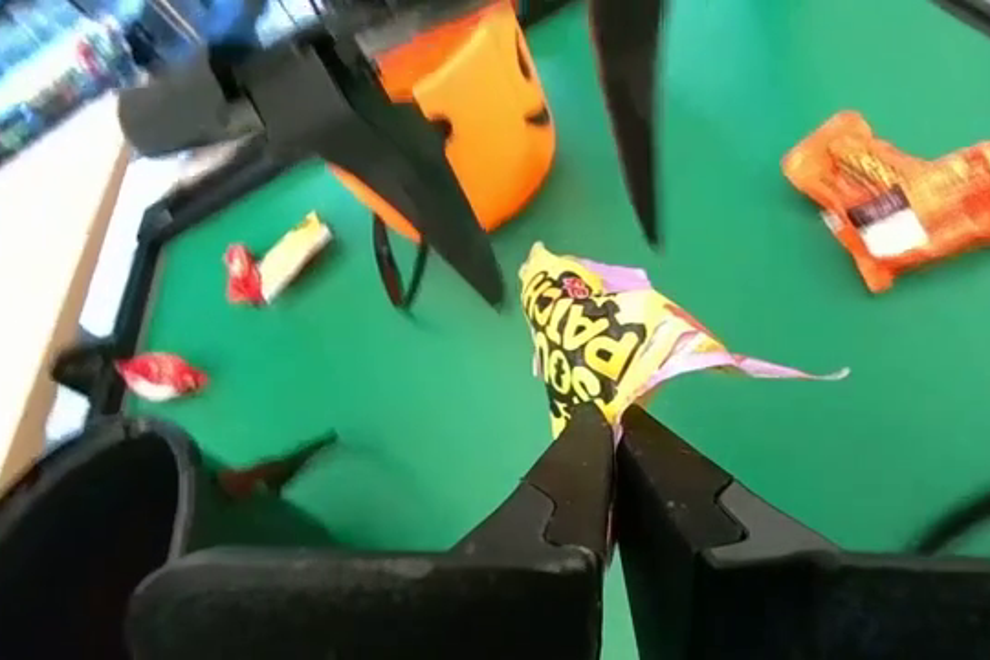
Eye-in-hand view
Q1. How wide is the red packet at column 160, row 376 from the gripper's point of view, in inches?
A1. About 1.6 inches.

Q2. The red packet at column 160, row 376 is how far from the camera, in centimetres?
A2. About 50.5 centimetres.

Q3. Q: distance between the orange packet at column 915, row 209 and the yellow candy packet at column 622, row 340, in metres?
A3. About 0.251 metres.

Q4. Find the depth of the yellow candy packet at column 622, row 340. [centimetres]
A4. About 11.3 centimetres.

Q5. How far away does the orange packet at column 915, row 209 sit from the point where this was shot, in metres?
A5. About 0.287 metres.

